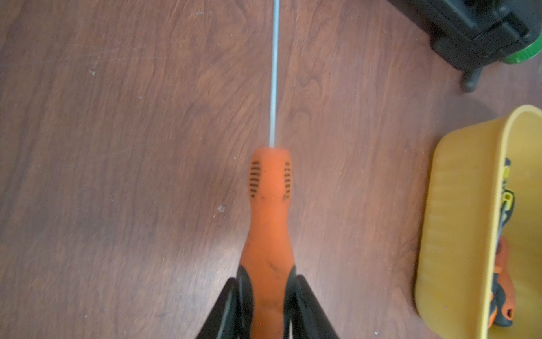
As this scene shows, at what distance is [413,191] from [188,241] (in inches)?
9.66

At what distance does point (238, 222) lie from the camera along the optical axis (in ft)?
0.528

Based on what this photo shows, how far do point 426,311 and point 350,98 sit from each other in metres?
0.224

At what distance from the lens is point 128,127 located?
0.138 meters

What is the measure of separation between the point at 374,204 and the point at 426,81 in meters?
0.159

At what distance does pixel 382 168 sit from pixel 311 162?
89 mm

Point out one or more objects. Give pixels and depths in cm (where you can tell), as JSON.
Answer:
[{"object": "box", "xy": [457, 235], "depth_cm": 18.3}, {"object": "screwdriver", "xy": [269, 205]}]

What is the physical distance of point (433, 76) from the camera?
0.234m

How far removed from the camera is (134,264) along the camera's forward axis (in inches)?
5.46

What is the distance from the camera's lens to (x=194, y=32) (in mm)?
153

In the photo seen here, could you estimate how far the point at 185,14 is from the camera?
0.494 ft

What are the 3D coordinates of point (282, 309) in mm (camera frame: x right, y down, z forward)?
(5, 44, 66)

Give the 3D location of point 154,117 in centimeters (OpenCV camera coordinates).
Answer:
(-8.5, -4.0, 14.3)

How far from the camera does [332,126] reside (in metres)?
0.191

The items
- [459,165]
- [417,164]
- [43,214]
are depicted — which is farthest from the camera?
[417,164]

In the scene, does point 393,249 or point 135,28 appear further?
point 393,249

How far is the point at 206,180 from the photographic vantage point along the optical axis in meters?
0.154

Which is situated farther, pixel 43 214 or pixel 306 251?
pixel 306 251
